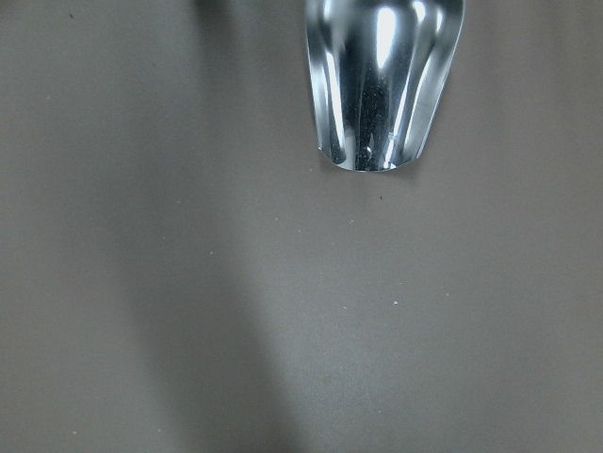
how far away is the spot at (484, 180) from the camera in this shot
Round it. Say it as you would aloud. Thirty-two centimetres
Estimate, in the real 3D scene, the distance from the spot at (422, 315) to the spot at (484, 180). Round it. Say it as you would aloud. Eleven centimetres
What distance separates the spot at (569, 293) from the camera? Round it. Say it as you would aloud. Thirty-three centimetres
